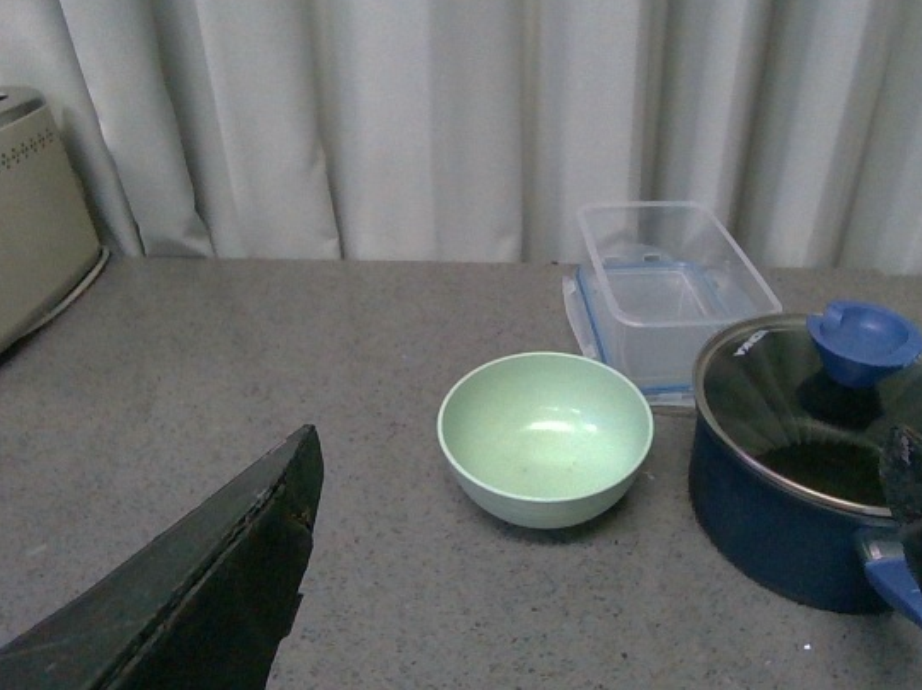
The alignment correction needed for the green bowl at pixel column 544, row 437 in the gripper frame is 1 millimetre to the left and 257 millimetres down.
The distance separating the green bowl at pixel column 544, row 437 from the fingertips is 383 millimetres.
